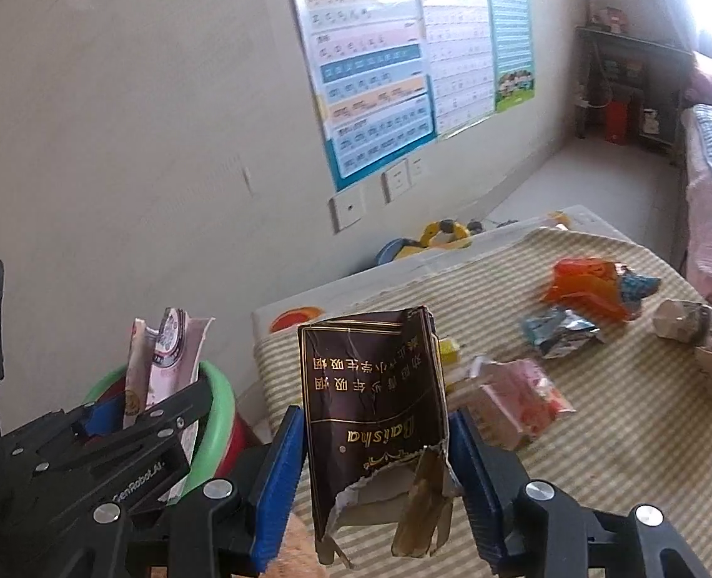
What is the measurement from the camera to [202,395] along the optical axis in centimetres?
18.9

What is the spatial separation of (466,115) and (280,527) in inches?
48.74

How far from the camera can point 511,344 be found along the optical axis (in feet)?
1.202

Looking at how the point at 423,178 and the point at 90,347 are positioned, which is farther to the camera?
the point at 423,178

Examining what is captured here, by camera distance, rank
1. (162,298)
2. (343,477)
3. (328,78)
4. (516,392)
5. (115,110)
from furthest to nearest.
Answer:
(328,78) → (162,298) → (115,110) → (516,392) → (343,477)

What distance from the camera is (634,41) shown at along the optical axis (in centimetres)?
150.0

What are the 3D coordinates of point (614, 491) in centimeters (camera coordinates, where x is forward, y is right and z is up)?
(22.6, 20.8, -15.9)

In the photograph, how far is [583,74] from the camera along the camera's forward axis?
177.3 centimetres

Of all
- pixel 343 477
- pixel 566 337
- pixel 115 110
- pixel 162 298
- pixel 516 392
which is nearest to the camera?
pixel 343 477

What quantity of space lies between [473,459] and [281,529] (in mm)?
51

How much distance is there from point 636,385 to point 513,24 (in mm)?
1391

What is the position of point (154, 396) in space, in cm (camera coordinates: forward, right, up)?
(18.2, -11.0, -5.6)

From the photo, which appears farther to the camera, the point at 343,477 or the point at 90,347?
the point at 90,347

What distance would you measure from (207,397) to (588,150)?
2313 mm

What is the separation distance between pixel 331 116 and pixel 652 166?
6.392 ft

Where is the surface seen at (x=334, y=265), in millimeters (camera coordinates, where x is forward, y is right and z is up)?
(917, -51, 56)

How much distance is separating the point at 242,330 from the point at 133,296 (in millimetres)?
257

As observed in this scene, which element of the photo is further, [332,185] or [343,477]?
[332,185]

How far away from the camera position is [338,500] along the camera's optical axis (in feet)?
0.330

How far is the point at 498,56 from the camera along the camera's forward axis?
1108 millimetres

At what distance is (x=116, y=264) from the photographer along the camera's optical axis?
535mm

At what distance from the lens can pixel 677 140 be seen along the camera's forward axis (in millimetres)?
1539

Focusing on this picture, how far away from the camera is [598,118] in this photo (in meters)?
1.917
